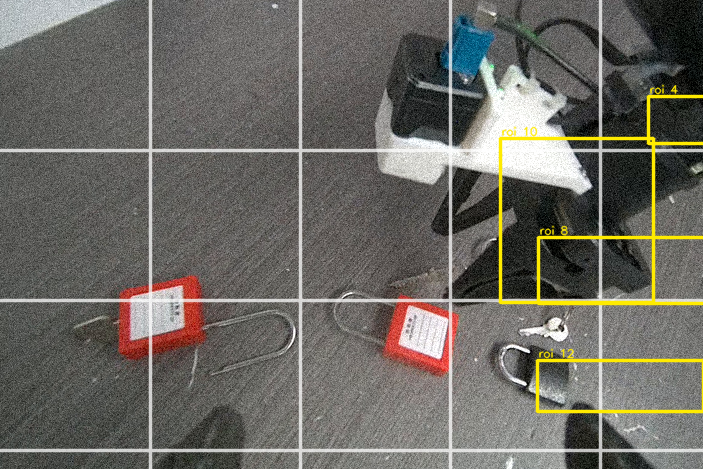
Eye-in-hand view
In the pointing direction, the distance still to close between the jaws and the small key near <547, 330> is 180 millimeters.
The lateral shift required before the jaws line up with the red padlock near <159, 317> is 149 millimeters left.
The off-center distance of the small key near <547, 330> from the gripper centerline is 119 millimeters right.
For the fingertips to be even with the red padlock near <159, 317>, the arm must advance 142 millimeters.
